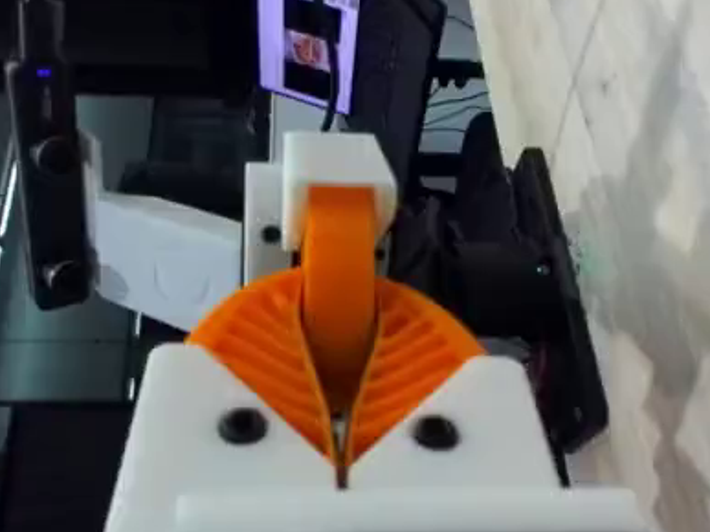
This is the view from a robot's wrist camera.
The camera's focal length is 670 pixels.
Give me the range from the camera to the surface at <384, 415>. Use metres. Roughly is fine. Roughly 0.12 m
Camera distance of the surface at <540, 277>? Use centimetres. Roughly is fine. Roughly 42 cm
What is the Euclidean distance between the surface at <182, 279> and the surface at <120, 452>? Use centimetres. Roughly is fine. Roughly 165 cm
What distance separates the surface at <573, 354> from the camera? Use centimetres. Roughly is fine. Roughly 40 cm
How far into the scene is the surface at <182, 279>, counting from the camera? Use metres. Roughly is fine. Roughly 0.31 m
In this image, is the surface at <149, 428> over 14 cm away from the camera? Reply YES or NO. NO
